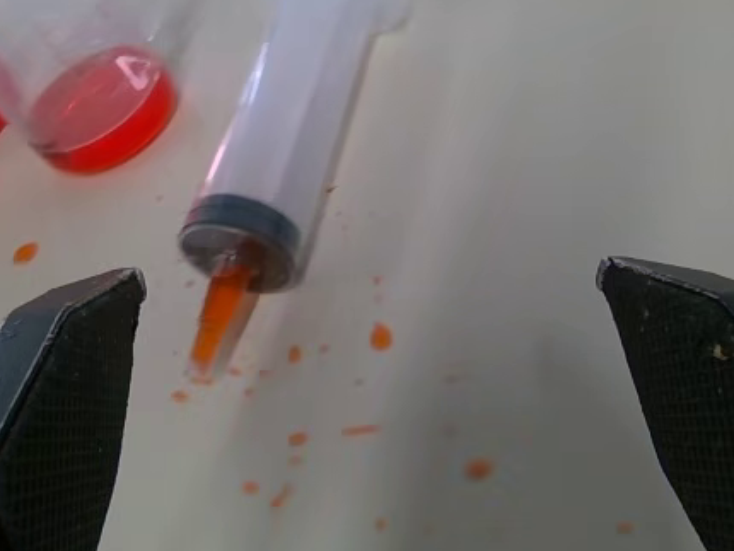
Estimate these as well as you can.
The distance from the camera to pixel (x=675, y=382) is 8.7 centimetres.
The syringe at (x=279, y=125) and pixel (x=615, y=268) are 13.6 centimetres apart.
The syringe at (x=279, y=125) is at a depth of 21.4 centimetres.
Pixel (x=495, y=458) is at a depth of 15.9 centimetres.
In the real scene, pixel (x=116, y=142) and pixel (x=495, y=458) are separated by 18.8 centimetres, point to point.
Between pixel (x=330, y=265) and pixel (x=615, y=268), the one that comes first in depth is pixel (x=615, y=268).
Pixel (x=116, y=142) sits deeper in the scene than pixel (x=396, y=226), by 5.6 centimetres.
